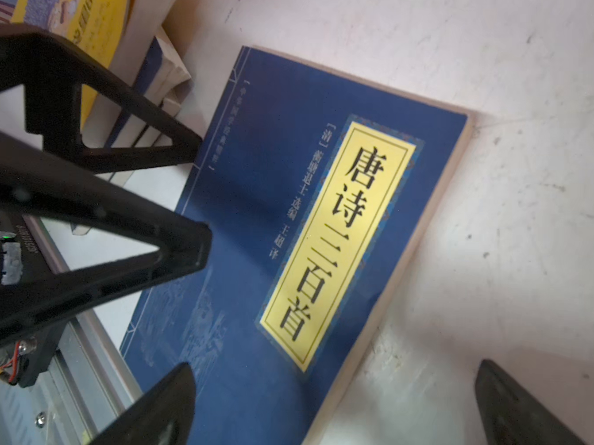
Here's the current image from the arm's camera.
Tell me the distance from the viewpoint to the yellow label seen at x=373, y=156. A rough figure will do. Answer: Roughly 13 centimetres from the viewpoint.
